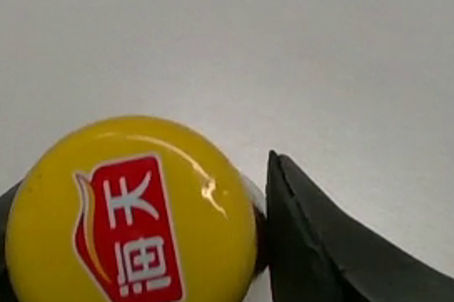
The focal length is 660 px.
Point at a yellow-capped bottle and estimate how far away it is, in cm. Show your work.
Position in the image: (132, 219)
Opposite edges: (6, 251), (258, 233)
Size in pixels = √((258 - 6)² + (251 - 233)²) = 253 px
True size ≈ 3.6 cm
Distance from the camera = focal length · true size / size in pixels = 660 · 3.6 / 253 = 9.4 cm
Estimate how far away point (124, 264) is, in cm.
9.0
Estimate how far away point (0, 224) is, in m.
0.100
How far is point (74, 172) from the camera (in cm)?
9.4
